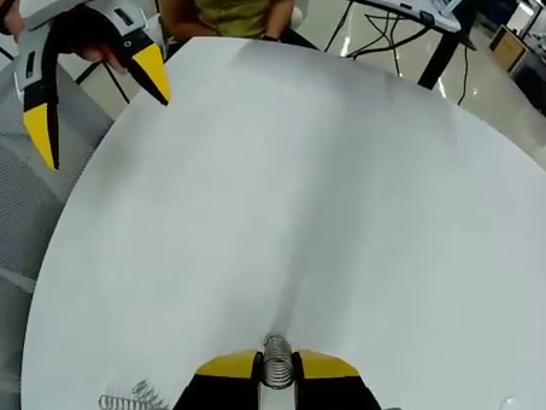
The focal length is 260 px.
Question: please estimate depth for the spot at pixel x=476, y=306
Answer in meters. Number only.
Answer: 0.196

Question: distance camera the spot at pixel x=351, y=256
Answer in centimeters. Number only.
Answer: 21.4

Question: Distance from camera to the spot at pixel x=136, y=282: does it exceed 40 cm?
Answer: no

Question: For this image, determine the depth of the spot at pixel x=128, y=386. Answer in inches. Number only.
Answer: 6.0

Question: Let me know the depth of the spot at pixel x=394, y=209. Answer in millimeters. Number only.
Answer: 239

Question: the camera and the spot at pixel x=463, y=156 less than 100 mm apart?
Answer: no

